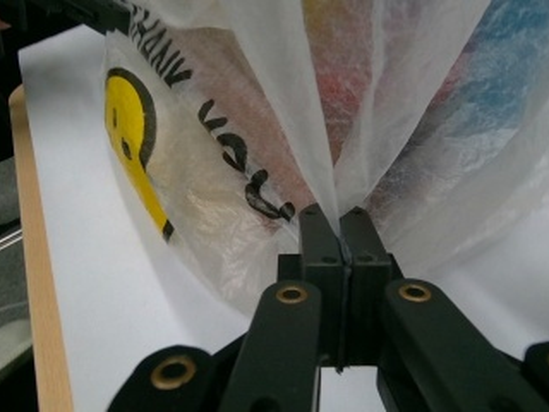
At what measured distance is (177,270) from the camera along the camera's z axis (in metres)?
0.195

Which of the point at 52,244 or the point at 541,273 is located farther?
the point at 52,244

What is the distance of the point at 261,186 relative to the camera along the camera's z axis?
0.451 feet

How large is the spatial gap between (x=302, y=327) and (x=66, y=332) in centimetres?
17.1

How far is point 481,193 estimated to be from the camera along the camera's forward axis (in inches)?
6.49

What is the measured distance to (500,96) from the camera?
14.1cm

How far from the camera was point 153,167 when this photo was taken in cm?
17.7

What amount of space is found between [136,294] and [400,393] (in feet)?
0.511

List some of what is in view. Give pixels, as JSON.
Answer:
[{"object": "film", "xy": [340, 103]}]

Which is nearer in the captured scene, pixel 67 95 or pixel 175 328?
pixel 175 328

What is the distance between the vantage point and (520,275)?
152 millimetres

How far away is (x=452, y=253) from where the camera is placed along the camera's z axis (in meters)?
0.163

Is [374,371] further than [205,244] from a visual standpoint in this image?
No

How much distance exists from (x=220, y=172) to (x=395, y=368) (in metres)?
0.110

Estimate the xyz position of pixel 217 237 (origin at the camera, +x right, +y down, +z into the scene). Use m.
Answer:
(-0.024, 0.014, 0.163)

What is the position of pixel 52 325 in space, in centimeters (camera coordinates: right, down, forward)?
(-12.2, 6.6, 21.3)

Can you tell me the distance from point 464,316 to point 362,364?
27 millimetres

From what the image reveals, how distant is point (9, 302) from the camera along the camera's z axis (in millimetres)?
1082
